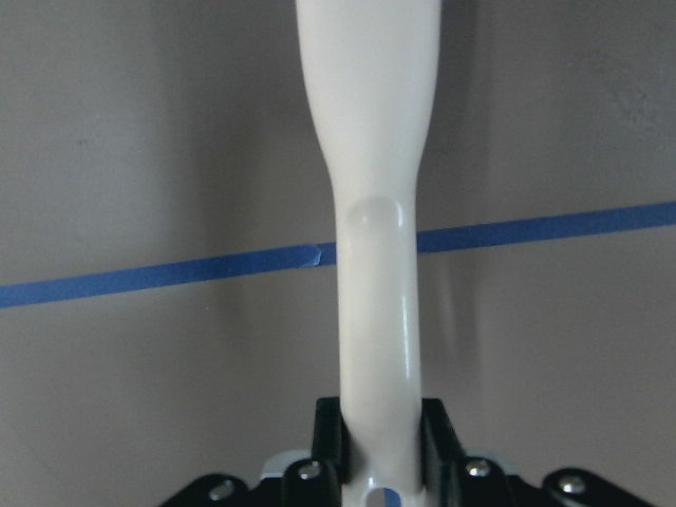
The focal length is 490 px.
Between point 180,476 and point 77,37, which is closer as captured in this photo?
point 77,37

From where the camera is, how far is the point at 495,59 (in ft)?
0.59

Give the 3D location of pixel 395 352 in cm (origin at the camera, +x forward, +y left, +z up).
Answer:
(13.8, -1.4, -2.7)

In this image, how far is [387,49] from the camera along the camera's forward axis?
0.439ft

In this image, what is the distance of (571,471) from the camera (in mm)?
104

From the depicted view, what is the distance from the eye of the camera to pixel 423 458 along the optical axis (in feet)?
0.46

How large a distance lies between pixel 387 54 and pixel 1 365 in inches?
8.80

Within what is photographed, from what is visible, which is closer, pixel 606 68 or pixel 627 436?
pixel 606 68

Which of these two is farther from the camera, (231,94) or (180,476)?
(180,476)

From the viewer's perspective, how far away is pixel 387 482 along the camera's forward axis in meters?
0.14

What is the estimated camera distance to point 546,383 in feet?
0.75

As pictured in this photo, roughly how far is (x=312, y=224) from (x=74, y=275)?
0.348ft

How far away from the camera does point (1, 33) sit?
0.18 metres

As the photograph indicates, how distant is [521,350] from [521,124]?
0.326ft

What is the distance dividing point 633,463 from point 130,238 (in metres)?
0.26

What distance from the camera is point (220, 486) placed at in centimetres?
10.3

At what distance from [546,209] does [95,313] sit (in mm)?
198

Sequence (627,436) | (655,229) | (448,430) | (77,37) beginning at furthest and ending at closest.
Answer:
(627,436)
(655,229)
(77,37)
(448,430)

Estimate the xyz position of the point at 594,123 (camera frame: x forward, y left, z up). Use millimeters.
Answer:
(188, -94, 50)

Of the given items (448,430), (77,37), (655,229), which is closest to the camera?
(448,430)

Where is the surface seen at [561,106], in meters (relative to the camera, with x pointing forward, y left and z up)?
(0.186, -0.081, 0.056)

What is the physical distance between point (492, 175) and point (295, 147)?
79mm

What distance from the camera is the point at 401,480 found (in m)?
0.14
